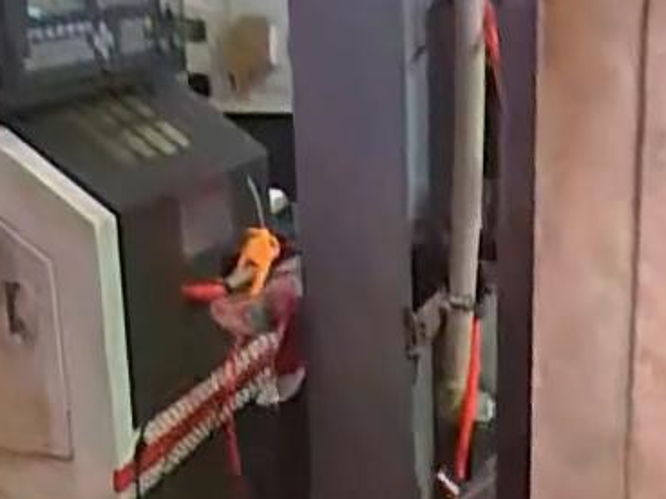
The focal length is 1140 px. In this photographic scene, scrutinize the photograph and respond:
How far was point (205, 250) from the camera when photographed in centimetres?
219.3

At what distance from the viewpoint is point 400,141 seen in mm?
1476

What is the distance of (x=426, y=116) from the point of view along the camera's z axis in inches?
53.41

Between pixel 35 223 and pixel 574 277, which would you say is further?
pixel 35 223

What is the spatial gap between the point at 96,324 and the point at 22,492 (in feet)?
1.009

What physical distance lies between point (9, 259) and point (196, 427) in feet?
1.391

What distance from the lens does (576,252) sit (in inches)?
12.57

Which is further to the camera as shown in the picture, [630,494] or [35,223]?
[35,223]

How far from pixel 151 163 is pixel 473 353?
3.987 feet

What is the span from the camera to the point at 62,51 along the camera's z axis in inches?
69.60

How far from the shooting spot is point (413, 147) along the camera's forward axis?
4.795ft

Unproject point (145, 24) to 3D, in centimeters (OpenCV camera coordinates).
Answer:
(-33.2, -40.1, 207.5)

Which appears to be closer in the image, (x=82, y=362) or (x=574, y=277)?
(x=574, y=277)

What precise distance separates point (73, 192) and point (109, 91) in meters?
0.299

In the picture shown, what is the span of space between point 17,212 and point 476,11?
0.982 meters

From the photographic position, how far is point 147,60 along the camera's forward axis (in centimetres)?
211.8

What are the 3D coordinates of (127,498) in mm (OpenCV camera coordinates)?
(-322, 391, 1808)

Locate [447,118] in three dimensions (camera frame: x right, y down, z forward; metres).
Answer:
(0.129, -0.147, 1.282)

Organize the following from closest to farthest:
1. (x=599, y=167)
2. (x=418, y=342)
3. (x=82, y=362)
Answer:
1. (x=599, y=167)
2. (x=418, y=342)
3. (x=82, y=362)

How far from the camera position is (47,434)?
1.868 m

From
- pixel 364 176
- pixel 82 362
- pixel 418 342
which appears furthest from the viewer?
pixel 82 362

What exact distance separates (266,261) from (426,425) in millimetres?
1020

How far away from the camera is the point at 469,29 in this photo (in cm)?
106.5
